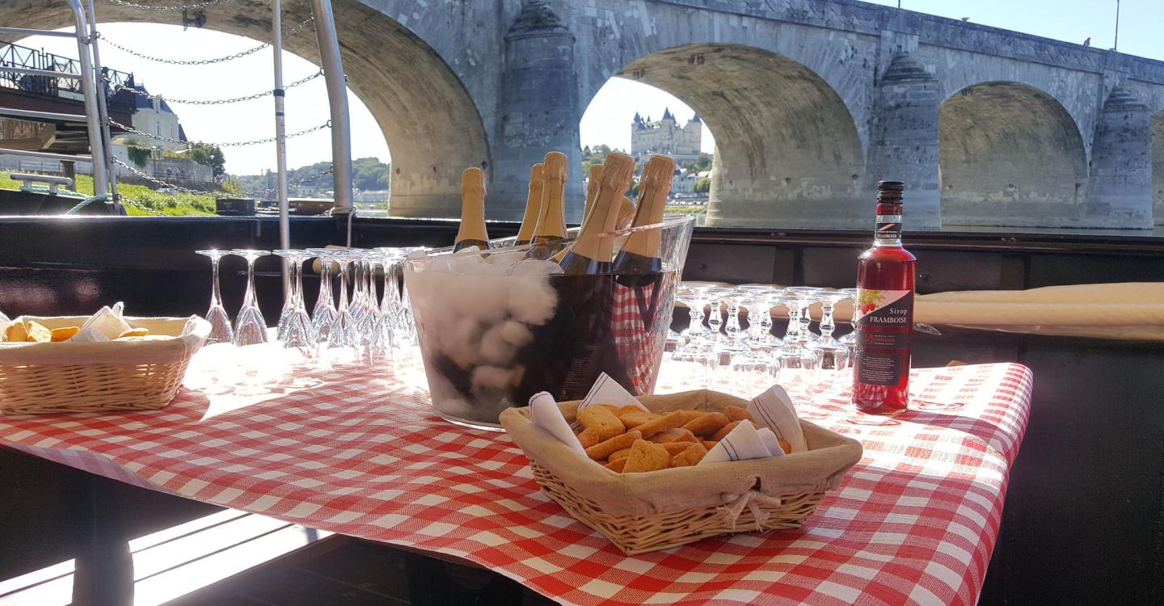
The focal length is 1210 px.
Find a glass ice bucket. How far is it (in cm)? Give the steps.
Pixel: (541, 319)
Opposite edges: (420, 347), (674, 288)
Apparent size = sqrt((674 - 420)^2 + (347 - 288)^2) = 261 px
Real size ≈ 34.9 cm
Distance from the camera = focal length * real size / apparent size = 1210 * 34.9 / 261 = 161.8 cm
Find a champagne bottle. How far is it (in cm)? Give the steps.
Pixel: (600, 220)
Opposite edges: (581, 274), (624, 153)
Apparent size = sqrt((624 - 581)^2 + (274 - 153)^2) = 128 px
Real size ≈ 17.0 cm
Distance from the camera = focal length * real size / apparent size = 1210 * 17.0 / 128 = 160.7 cm
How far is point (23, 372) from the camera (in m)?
1.666
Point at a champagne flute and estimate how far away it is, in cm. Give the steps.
Pixel: (217, 302)
Opposite edges: (212, 249), (220, 342)
Apparent size = sqrt((220 - 212)^2 + (342 - 249)^2) = 93 px
Real size ≈ 16.4 cm
Distance from the camera = focal length * real size / apparent size = 1210 * 16.4 / 93 = 213.4 cm
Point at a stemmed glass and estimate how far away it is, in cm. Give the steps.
Pixel: (295, 307)
Opposite edges: (293, 250), (298, 349)
Apparent size = sqrt((298 - 293)^2 + (349 - 250)^2) = 99 px
Real size ≈ 17.5 cm
Distance from the camera = focal length * real size / apparent size = 1210 * 17.5 / 99 = 213.9 cm
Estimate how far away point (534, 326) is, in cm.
159.6
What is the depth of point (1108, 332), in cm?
256.1
